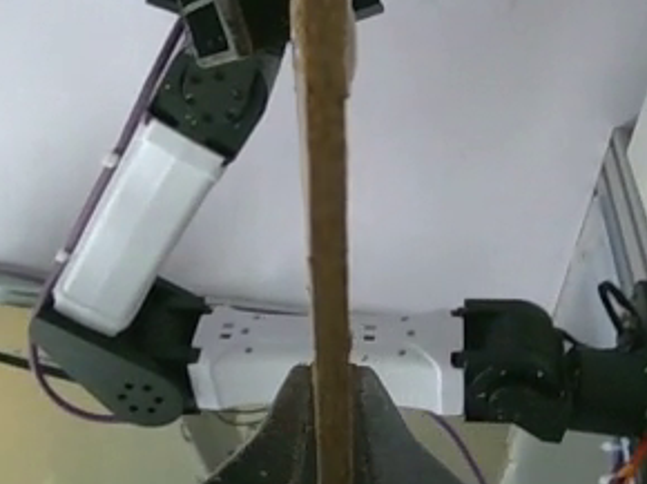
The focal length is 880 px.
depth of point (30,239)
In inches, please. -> about 39.3 inches
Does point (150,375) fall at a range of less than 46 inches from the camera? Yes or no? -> yes
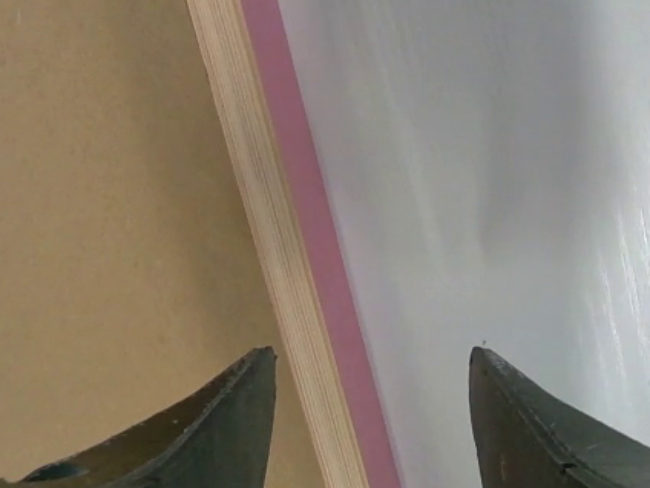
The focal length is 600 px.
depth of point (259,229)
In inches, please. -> about 6.4 inches
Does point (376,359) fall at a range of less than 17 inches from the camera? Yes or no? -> yes
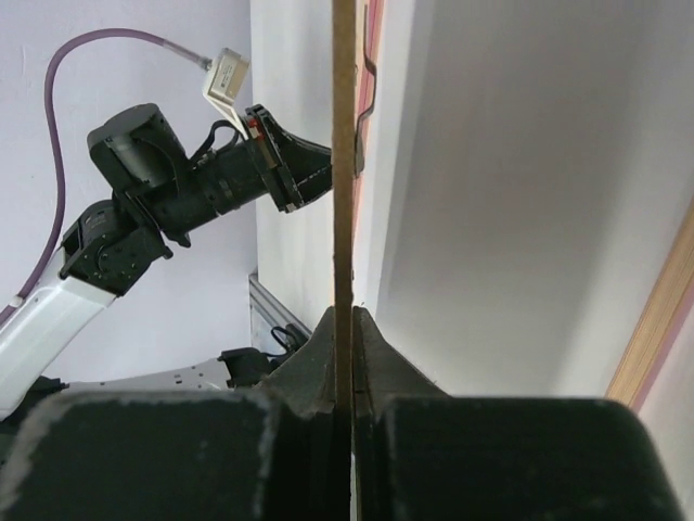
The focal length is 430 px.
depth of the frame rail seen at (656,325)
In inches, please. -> about 10.3 inches
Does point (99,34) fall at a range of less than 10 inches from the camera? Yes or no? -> no
